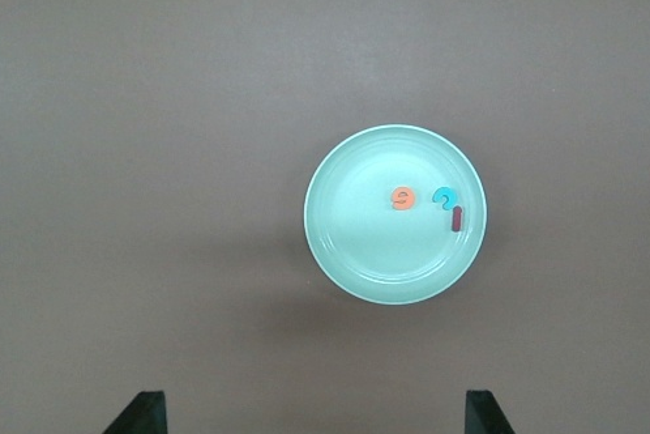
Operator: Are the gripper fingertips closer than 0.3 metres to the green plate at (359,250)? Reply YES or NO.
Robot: NO.
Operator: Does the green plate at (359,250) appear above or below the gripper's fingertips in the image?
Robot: Above.
